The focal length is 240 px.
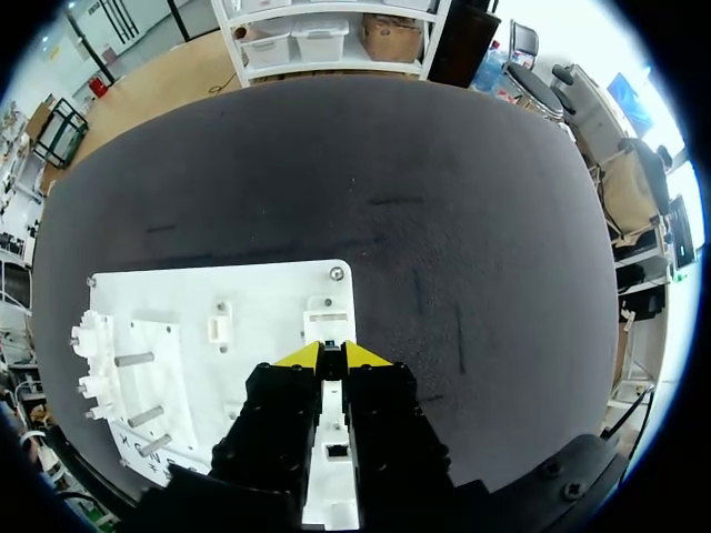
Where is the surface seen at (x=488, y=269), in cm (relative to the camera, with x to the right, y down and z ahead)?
(12.3, 0.8, 17.2)

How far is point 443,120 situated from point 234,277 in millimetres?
255

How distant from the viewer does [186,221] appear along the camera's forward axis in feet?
0.57

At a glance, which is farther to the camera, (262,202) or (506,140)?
(506,140)

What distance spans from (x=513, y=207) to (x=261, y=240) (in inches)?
9.35

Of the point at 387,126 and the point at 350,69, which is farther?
the point at 350,69

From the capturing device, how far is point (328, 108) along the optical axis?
20.4cm

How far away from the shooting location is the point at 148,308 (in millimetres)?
150

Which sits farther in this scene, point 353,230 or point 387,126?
point 387,126

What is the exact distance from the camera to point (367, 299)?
166 mm

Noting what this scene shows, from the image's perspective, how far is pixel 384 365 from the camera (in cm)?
8.6

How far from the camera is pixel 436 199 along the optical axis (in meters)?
0.18

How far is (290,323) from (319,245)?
6.0 cm

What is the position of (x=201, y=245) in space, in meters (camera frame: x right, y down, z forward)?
(-0.117, -0.011, 0.170)

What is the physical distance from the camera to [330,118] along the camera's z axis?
0.658 ft

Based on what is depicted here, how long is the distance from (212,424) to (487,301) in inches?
9.71

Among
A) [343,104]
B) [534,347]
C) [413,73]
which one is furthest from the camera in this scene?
[413,73]

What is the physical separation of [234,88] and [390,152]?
1.48m

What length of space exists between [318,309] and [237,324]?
0.198ft

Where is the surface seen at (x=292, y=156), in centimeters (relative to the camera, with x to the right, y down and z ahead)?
(-4.4, -9.1, 18.9)

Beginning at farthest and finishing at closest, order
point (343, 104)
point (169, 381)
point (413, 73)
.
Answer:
point (413, 73), point (343, 104), point (169, 381)

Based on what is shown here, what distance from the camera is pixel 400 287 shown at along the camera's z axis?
168 millimetres

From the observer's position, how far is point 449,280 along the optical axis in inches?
6.68
